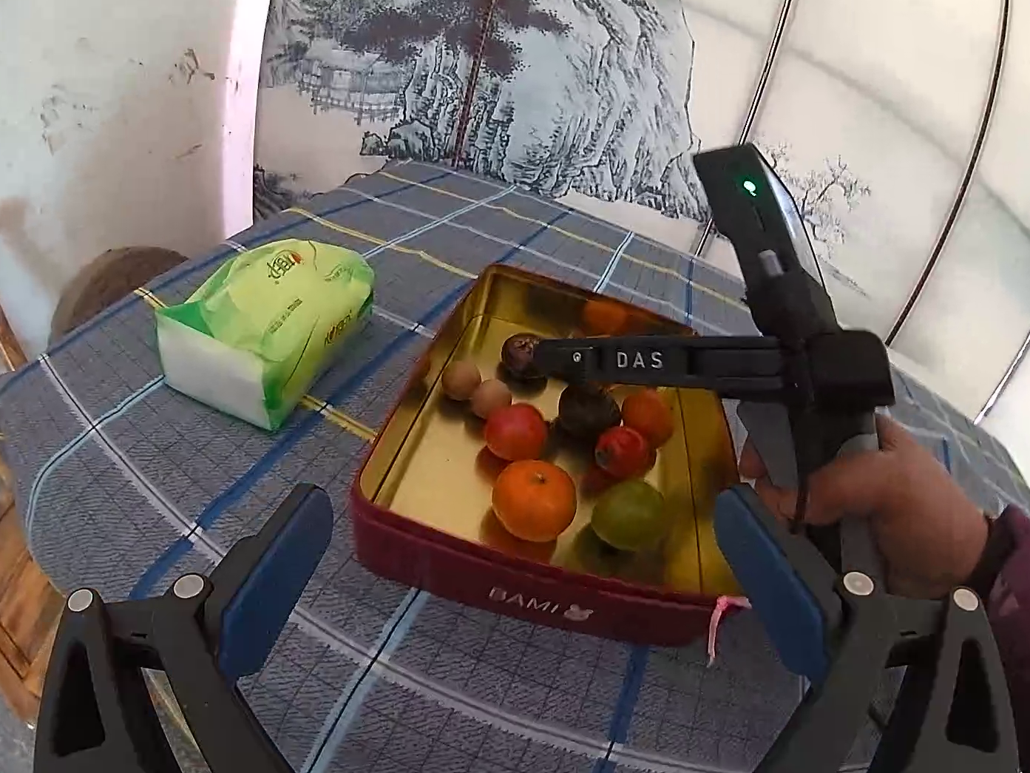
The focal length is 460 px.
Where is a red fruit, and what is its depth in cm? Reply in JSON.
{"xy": [517, 432], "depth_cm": 23.8}
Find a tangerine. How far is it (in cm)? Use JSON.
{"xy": [533, 498], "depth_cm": 19.6}
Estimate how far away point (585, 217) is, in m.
0.68
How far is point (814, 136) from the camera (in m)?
0.64
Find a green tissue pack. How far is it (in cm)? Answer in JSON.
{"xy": [250, 342], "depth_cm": 20.0}
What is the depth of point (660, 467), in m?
0.28
